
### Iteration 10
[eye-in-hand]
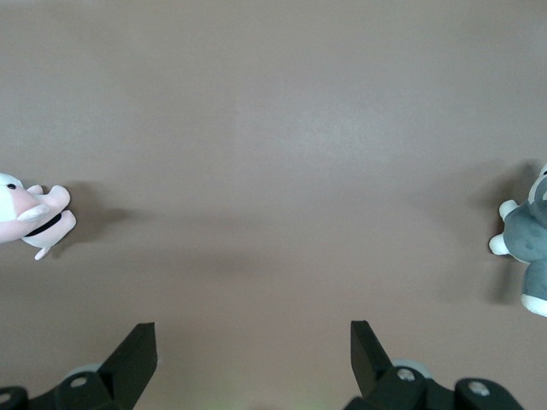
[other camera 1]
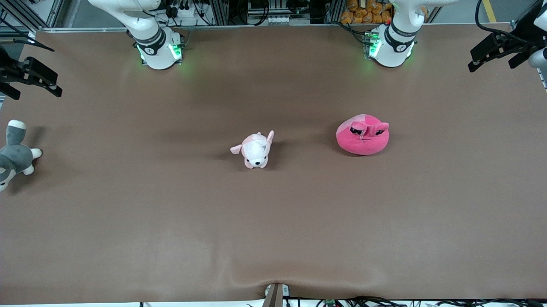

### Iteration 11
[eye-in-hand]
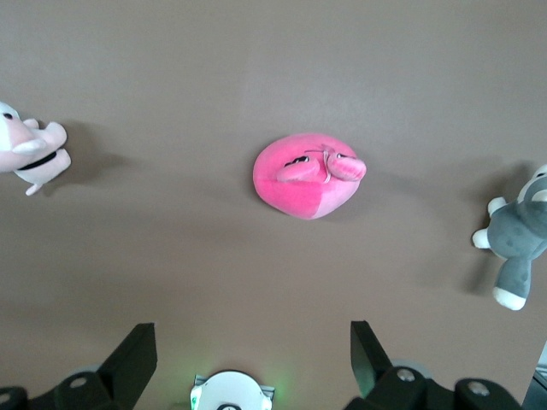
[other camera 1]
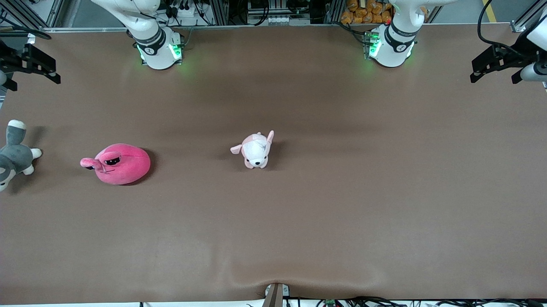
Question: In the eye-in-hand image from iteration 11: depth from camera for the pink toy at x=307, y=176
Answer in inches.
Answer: 19.9 inches

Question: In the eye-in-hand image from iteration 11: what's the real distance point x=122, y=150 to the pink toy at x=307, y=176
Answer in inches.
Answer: 15.1 inches

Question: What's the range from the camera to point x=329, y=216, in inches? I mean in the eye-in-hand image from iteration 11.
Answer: 26.7 inches

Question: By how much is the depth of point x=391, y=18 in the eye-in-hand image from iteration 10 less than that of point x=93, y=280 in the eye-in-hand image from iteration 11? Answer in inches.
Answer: 3.6 inches

